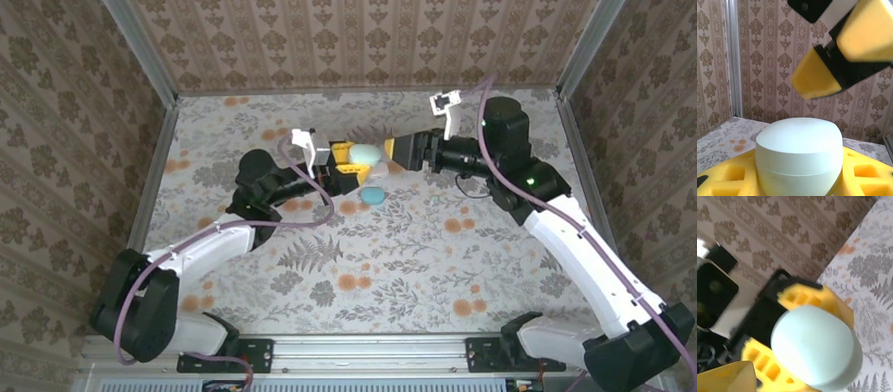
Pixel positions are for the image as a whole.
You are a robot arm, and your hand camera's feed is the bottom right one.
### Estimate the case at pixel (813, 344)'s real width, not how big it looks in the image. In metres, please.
0.040 m.

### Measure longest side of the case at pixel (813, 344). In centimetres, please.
6.0 cm.

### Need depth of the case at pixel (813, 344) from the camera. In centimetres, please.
13.6 cm.

